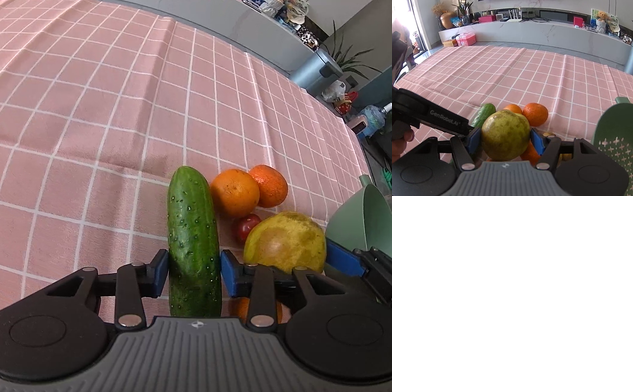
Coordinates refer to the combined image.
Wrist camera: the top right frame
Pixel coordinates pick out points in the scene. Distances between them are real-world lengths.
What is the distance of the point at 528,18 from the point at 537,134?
1.824 m

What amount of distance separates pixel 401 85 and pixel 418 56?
232.9cm

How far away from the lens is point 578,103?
0.855 feet

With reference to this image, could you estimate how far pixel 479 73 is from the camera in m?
0.388

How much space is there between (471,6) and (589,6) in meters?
1.854

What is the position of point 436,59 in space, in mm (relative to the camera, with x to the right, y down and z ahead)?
(-388, -202, 545)

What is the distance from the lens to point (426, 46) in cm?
211.9

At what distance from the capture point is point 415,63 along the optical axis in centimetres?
129.0

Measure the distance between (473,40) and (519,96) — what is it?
187.2cm

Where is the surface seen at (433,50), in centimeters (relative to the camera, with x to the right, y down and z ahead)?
(-160.8, -98.8, 209.0)

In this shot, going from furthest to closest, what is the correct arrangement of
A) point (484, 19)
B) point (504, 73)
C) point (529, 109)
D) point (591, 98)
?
point (484, 19) → point (504, 73) → point (591, 98) → point (529, 109)

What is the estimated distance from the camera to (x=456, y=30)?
1867 mm

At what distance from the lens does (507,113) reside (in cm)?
12.2

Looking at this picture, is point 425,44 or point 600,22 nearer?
point 600,22

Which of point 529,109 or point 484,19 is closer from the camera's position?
point 529,109

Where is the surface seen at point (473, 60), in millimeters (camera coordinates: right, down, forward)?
(-152, -146, 461)

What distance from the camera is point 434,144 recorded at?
69 mm

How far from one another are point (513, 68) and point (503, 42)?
1506mm

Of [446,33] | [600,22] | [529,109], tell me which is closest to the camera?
[529,109]

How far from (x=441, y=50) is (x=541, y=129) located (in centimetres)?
72.1

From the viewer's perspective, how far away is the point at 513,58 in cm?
43.9

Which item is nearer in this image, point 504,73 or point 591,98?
point 591,98

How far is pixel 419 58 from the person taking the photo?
1.934 metres
